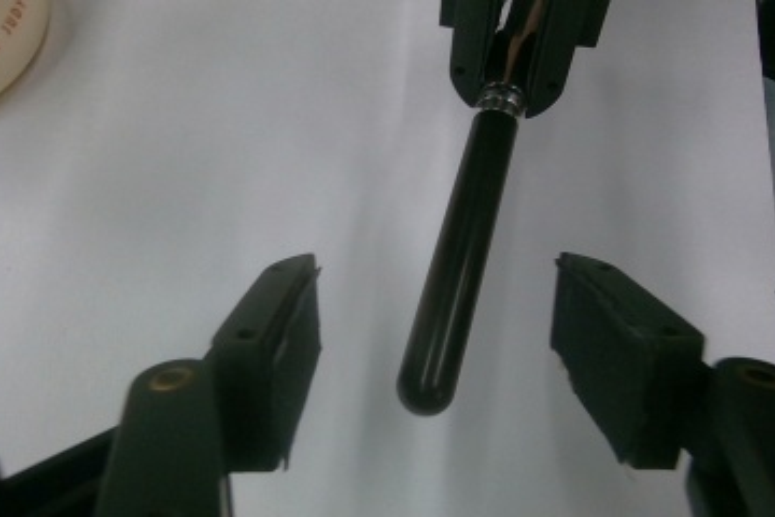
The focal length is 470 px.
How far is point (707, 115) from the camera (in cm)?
18.1
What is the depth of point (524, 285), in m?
0.161
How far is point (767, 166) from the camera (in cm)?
17.5
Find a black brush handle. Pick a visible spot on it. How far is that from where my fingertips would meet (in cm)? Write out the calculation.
Where the fingertips would meet: pixel (432, 290), depth ≈ 11.4 cm
Black brush handle: pixel (427, 378), depth ≈ 9.2 cm
Ahead = object depth − fingertip depth = 9.2 − 11.4 = -2.2 cm
Right of the fingertips ≈ -0.3 cm
Down from the fingertips ≈ 1.6 cm
Total distance = √(ahead² + right² + down²) = √((-2.2)² + (-0.3)² + 1.6²) = 2.7 cm
